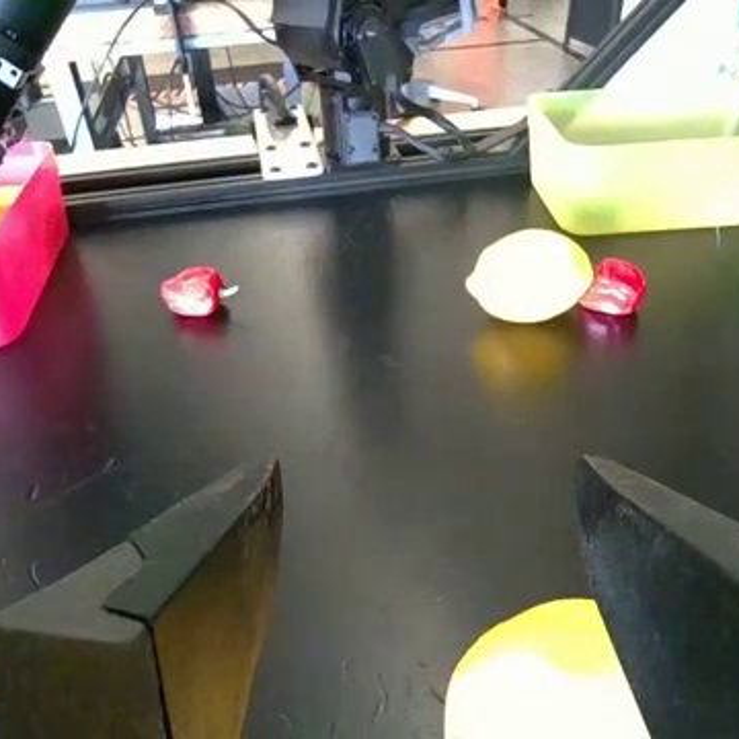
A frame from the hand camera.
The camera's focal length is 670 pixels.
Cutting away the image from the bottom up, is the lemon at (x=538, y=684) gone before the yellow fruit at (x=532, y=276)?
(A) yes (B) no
A
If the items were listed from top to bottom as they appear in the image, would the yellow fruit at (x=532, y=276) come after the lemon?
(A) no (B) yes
A
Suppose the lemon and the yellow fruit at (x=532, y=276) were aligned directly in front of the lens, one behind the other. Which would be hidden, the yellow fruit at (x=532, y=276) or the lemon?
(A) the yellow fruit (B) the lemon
A
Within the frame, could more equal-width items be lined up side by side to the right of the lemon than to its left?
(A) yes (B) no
B
